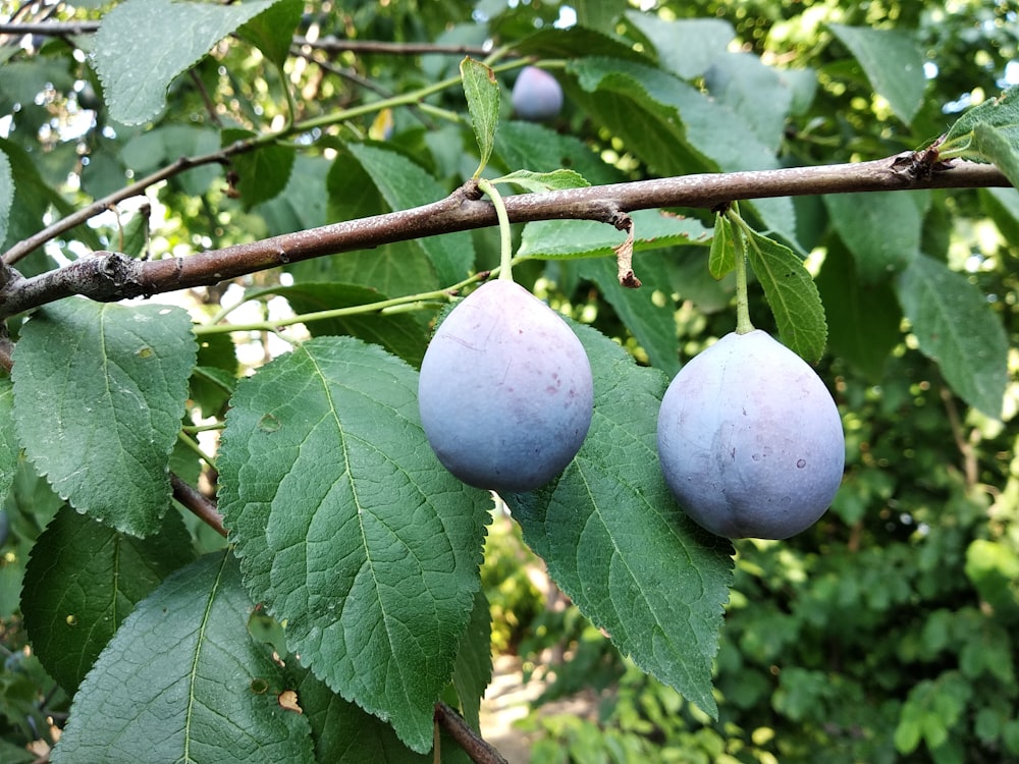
Give me the range from the camera to the blue-purple plum at (505, 391). [mm] Leave out the unit.
179
i need the depth for the fruit stem at (740, 273)
[mm] Leave out the unit.
206
What's the spatial distance between the blue-purple plum at (505, 391) and the fruit stem at (740, 273)? [mm] Leave out the unit.
58
Range to the point at (292, 419)? [mm] Leave out the unit.
207
Checking: how far is the sunlit leaf at (353, 527) from my camera right now? [mm] Leave out the unit.
195
Say whether the point at (448, 582) is located less than 100 mm from the camera that shot this.
No.
Please tell me the depth of the point at (597, 558) as seen from the camera. [mm] Leave out the unit.
198
Give me the depth of the point at (232, 265). [mm] Leave out the unit.
205
